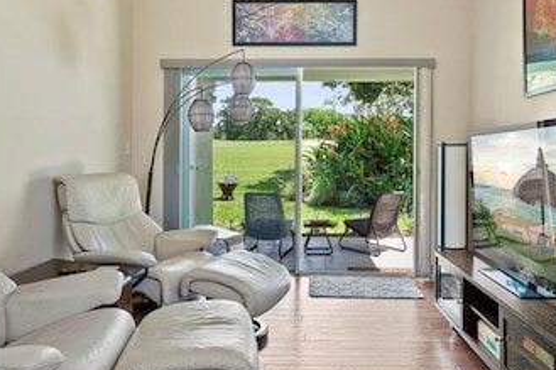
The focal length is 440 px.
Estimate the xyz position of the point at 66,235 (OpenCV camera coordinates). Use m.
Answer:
(-1.27, 0.30, 2.78)

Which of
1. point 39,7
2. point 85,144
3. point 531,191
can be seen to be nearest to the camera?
point 531,191

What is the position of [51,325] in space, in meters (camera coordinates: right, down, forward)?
(-0.88, 0.54, 1.83)

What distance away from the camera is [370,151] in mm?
4660

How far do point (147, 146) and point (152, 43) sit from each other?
0.96 metres

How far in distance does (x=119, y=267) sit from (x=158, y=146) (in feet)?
6.19

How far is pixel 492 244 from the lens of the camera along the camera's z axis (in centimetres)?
247

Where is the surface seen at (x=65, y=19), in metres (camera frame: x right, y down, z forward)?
(-1.36, -1.08, 2.86)

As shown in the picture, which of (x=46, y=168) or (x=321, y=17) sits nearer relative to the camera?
(x=46, y=168)

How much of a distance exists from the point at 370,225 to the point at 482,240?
5.29ft

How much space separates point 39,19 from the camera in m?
2.58

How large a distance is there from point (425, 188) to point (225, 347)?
2865mm

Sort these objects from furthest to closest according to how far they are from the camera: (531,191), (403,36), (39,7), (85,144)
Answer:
(403,36)
(85,144)
(39,7)
(531,191)

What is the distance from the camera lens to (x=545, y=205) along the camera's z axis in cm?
188

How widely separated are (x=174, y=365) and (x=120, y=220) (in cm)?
177

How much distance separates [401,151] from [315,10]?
1697 millimetres

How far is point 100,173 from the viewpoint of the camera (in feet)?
10.6

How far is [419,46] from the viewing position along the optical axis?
3845 millimetres

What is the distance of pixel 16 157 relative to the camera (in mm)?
2440

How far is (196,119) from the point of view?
3.66m

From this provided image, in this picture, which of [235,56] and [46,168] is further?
[235,56]

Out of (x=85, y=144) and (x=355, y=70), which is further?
(x=355, y=70)

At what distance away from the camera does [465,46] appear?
12.5 feet
